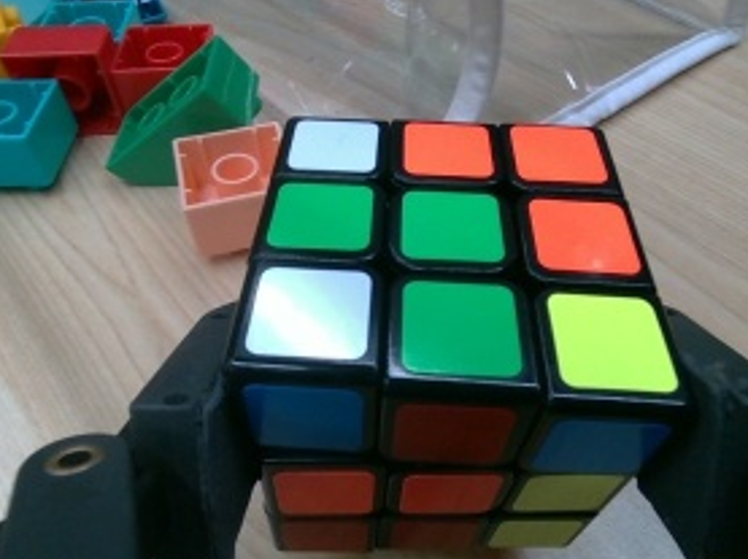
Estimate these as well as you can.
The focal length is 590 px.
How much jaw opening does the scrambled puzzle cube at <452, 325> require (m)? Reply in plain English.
A grasp on the scrambled puzzle cube at <452, 325> requires a jaw opening of about 0.053 m.
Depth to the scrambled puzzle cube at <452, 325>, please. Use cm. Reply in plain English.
From the viewpoint of this photo, the scrambled puzzle cube at <452, 325> is 7.2 cm away.
